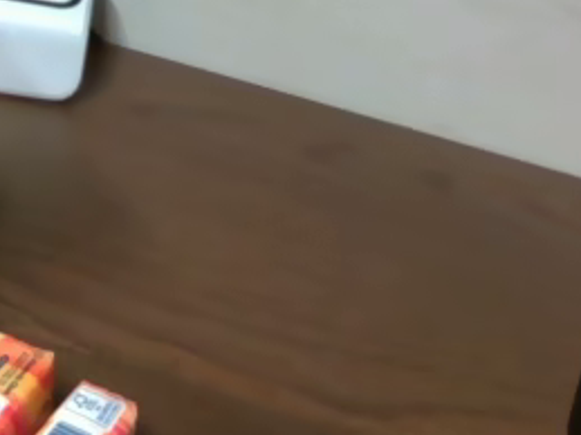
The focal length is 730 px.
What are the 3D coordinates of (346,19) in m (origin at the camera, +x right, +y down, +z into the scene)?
(0.043, -0.158, 0.582)

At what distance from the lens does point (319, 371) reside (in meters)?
0.357

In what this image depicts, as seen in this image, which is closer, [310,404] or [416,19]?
[310,404]

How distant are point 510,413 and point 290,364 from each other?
0.109 metres

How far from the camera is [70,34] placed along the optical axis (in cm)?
46.9

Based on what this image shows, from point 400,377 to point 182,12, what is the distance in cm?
35.9

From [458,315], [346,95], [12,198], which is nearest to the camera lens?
[12,198]

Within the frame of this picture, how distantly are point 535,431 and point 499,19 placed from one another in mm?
329

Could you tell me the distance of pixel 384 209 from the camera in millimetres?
501

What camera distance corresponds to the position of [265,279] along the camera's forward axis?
0.404 metres

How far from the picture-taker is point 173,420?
30.7cm

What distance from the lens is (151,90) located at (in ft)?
1.816

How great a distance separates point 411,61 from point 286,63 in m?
0.101

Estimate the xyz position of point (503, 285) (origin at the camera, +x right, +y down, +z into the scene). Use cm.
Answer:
(12.7, 4.1, 46.7)

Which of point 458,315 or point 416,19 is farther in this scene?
point 416,19

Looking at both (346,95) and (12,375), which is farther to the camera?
(346,95)

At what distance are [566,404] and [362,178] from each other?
0.662 feet

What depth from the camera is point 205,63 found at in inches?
24.09

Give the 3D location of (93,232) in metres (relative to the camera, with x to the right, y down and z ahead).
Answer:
(-0.109, 0.008, 0.392)

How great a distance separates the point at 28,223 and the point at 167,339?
0.106m

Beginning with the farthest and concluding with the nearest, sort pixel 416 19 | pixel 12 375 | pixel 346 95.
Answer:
pixel 346 95 → pixel 416 19 → pixel 12 375

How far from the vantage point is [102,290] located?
1.170ft

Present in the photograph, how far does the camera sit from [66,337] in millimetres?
325
